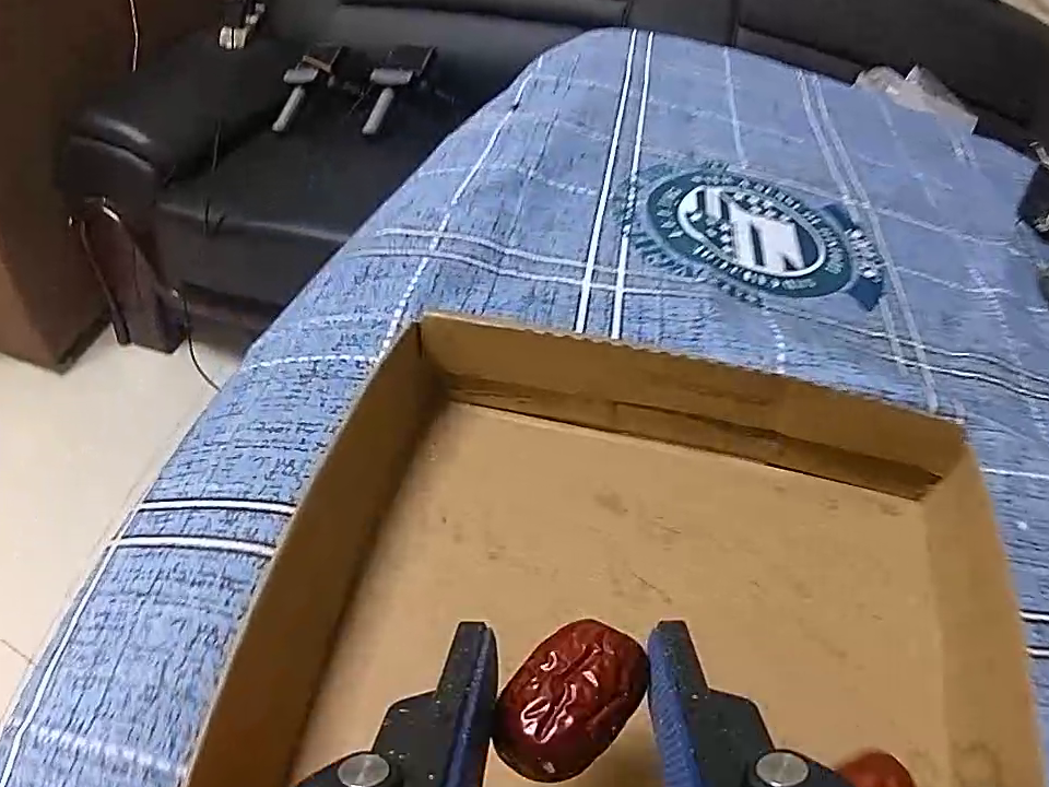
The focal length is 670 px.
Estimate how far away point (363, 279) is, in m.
0.268
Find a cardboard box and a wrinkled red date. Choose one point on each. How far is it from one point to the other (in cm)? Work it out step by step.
Cardboard box: at (523, 482), depth ~ 21.9 cm
Wrinkled red date: at (578, 684), depth ~ 10.8 cm
Gap across the image ~ 3.5 cm
Depth gap = 21.9 - 10.8 = 11.1 cm
Total distance = sqrt(gap across the image**2 + depth gap**2) = sqrt(3.5**2 + 11.1**2) = 11.6 cm
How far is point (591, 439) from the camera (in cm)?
23.4
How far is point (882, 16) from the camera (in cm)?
93.3
